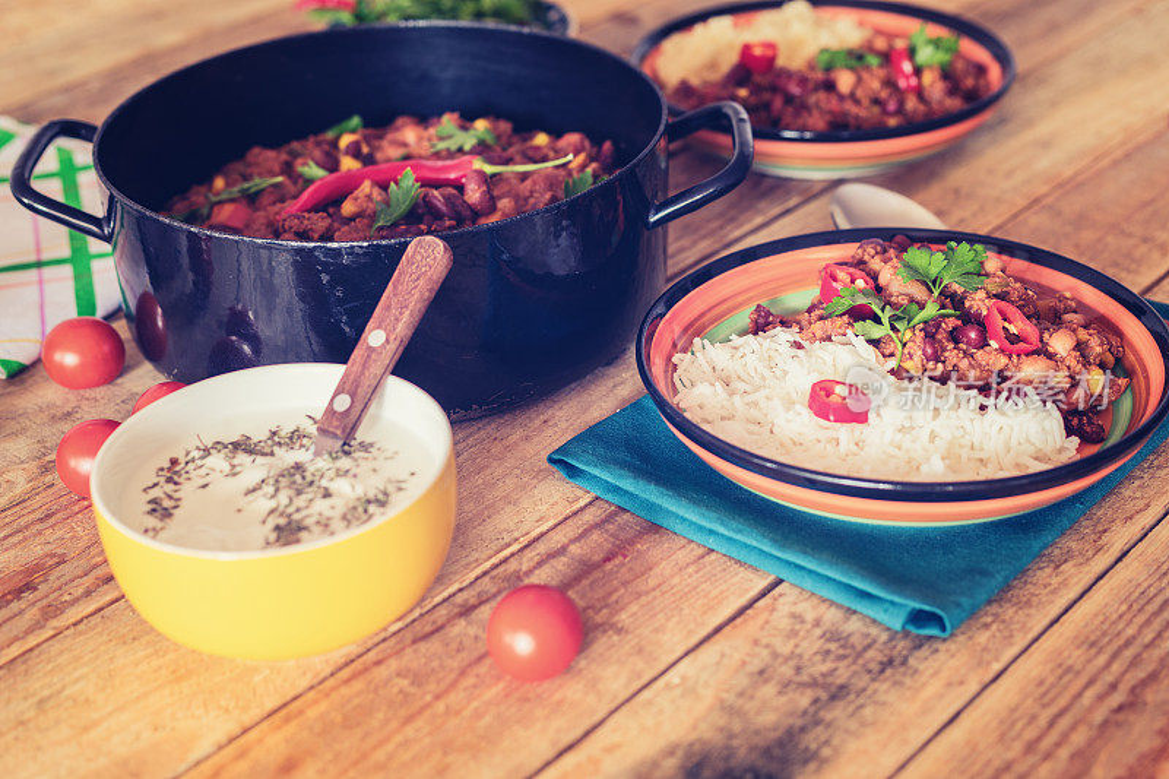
The z-distance from the camera to the yellow bowl at (284, 575) is 0.596 metres.
Measured from the camera, the black cooking pot is 0.688 metres away.
In this photo, of the spot at pixel (824, 107) and the red chili pepper at (396, 170), the more distant one is the spot at pixel (824, 107).
The estimated depth of the spot at pixel (383, 366) from the camera is 0.657 metres.
The camera is separated from the parsley sprig at (886, 316) by 0.708 metres.
From the camera's viewpoint, the farther of the spot at pixel (325, 561) and the spot at pixel (802, 404) is the spot at pixel (802, 404).
